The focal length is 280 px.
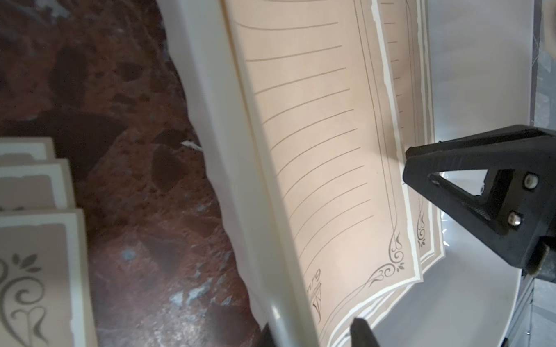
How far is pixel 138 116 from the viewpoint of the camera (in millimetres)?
120

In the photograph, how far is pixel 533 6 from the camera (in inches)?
6.63

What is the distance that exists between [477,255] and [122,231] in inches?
11.60

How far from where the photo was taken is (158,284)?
0.131 metres

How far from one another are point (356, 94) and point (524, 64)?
13.4 cm

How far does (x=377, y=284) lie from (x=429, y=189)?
91 millimetres

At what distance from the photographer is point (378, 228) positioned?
0.664ft

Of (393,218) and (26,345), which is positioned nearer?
(26,345)

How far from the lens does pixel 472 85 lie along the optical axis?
0.687 feet

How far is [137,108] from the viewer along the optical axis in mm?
120

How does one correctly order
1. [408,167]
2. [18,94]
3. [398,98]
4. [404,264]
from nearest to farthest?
[18,94] < [408,167] < [398,98] < [404,264]

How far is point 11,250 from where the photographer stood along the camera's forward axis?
0.338 ft

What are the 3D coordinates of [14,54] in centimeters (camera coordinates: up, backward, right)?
(3.5, -10.1, -8.2)

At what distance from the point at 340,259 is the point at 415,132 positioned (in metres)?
0.120

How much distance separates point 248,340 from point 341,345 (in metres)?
0.076

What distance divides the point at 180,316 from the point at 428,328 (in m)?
0.216

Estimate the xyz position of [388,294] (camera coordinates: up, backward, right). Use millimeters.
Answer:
(-95, -217, 93)

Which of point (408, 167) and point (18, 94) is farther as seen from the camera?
point (408, 167)

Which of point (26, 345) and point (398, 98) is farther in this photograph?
point (398, 98)

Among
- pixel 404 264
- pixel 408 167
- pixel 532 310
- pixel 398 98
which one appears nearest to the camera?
pixel 408 167

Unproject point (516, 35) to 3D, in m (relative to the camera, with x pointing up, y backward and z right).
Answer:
(0.095, -0.179, 0.175)

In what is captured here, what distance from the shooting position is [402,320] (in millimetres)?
232

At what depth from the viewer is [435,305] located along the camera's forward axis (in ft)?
0.801
